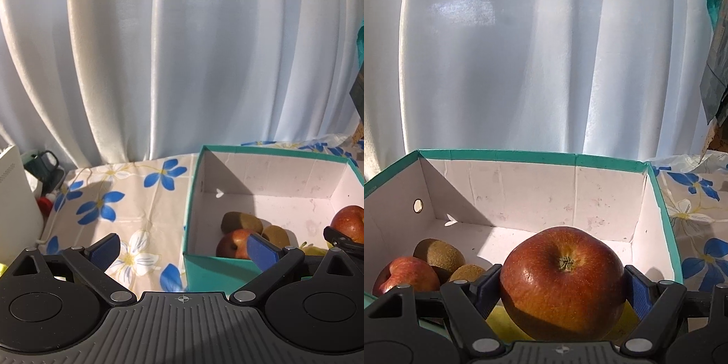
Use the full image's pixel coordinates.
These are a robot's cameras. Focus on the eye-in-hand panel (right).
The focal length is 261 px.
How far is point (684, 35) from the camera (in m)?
0.358
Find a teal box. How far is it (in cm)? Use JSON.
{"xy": [525, 155], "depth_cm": 27.5}
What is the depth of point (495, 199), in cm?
31.1
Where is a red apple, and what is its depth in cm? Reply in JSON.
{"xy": [563, 283], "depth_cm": 10.3}
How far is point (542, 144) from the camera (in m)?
0.480
